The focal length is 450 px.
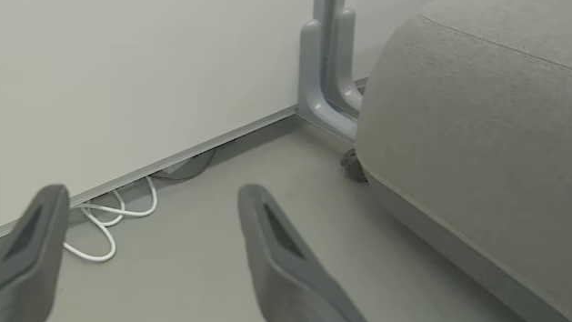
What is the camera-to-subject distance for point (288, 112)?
91.5cm

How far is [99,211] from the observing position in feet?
2.52

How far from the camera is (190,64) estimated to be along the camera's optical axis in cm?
70.7

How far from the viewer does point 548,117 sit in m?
0.47

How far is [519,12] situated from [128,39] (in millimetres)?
471

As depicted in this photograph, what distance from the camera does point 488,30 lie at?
0.53 m

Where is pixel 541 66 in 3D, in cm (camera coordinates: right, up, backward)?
(23.3, 8.8, -48.2)

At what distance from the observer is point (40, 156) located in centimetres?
61.3

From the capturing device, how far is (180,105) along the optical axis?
736mm

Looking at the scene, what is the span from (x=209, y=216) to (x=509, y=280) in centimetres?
43.4

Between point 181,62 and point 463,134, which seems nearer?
point 463,134

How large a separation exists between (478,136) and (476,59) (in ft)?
0.26

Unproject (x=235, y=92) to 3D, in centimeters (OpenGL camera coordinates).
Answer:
(-8.8, 12.3, -79.9)

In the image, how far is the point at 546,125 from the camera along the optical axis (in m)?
0.47

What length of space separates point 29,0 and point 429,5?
50.3 cm

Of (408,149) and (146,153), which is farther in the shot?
(146,153)

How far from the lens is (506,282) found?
56.7 centimetres

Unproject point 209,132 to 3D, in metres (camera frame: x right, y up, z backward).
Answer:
(-0.137, 0.053, -0.806)

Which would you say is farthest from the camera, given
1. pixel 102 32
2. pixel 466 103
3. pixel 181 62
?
pixel 181 62

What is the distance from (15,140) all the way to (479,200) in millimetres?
597

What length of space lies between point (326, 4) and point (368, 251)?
1.421 ft

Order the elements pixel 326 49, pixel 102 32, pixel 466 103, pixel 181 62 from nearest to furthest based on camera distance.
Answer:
pixel 466 103 < pixel 102 32 < pixel 181 62 < pixel 326 49
